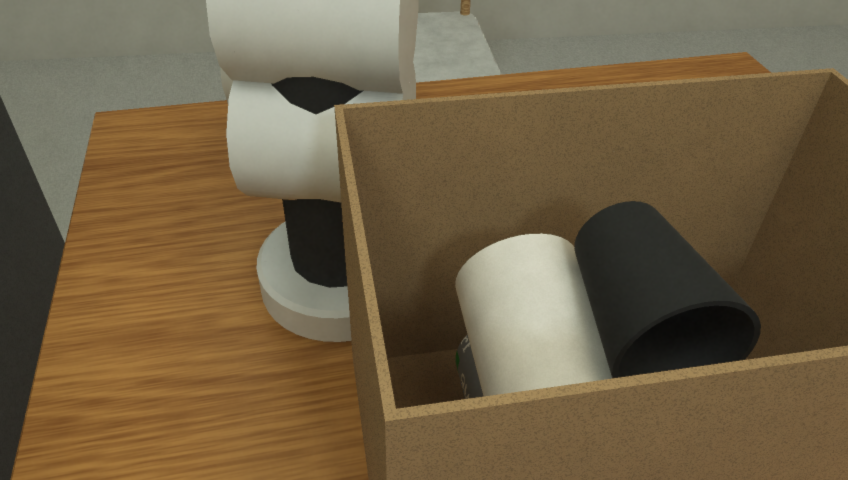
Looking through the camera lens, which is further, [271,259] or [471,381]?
[271,259]

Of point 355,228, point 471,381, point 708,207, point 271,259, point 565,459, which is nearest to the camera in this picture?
point 565,459

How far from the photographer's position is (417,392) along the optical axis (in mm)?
499

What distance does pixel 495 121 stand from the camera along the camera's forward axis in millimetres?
396

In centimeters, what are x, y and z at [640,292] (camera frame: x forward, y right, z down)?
(31.0, 9.6, 2.3)

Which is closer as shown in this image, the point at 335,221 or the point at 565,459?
the point at 565,459

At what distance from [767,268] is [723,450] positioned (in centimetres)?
24.8

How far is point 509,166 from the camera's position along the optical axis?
16.51 inches

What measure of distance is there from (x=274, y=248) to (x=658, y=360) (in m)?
0.32

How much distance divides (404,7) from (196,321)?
0.981 ft

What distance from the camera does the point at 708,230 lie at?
0.49 metres

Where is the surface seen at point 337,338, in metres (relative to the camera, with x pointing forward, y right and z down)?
(0.527, -0.066, 0.075)

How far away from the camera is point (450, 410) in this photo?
9.17 inches

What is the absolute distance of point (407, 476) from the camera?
256 millimetres

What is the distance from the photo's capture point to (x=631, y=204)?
1.171ft

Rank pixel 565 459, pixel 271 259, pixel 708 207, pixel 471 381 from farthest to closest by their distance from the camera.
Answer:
pixel 271 259 → pixel 708 207 → pixel 471 381 → pixel 565 459

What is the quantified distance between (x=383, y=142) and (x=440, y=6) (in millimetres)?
2537

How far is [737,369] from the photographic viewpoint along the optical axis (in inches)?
9.78

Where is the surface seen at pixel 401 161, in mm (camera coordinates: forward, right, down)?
(402, -13, -45)

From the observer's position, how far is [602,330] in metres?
0.33

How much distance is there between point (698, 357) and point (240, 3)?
30.6cm

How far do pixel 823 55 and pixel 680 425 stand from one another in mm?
3133

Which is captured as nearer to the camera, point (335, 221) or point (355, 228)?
point (355, 228)
